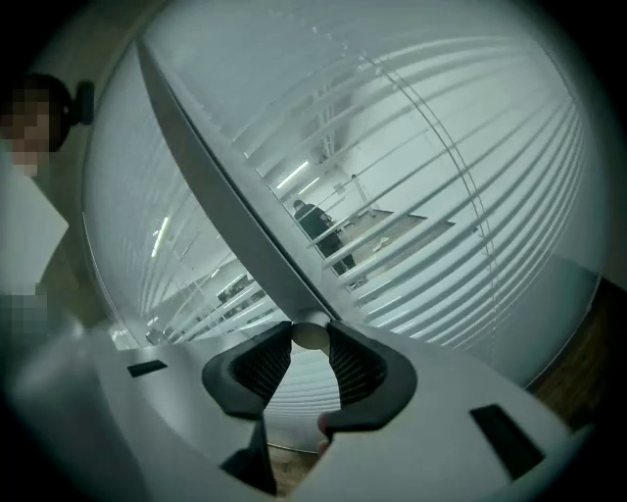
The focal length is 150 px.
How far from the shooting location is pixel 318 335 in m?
0.094

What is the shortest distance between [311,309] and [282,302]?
0.024m

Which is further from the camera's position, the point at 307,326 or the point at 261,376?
the point at 307,326

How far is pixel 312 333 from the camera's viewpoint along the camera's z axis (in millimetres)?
94

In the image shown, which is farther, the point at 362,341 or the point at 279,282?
the point at 279,282

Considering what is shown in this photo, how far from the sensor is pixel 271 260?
0.307ft

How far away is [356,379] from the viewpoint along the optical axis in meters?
0.063

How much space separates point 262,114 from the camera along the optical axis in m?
0.094

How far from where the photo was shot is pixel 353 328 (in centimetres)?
8.2

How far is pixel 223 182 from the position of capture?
8.4cm

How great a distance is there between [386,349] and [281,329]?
61mm

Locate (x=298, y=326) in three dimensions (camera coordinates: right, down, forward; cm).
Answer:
(-0.9, 5.3, 9.4)

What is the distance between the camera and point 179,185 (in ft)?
0.398

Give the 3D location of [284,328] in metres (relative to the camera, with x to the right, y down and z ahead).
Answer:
(-0.018, 0.052, 0.089)

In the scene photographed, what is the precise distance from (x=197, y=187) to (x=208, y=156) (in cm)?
2.6

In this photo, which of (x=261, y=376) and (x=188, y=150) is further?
(x=188, y=150)

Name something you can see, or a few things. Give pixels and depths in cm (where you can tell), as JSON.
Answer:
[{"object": "wand", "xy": [226, 186], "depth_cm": 8.4}, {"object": "blinds", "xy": [471, 195]}]
